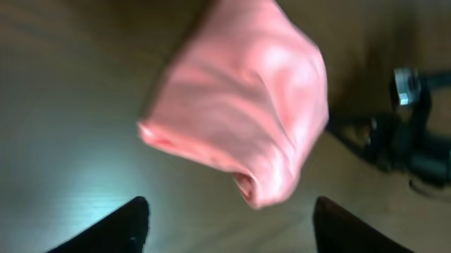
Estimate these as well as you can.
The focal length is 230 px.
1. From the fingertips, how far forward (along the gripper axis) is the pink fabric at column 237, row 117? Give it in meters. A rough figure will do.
0.11 m.
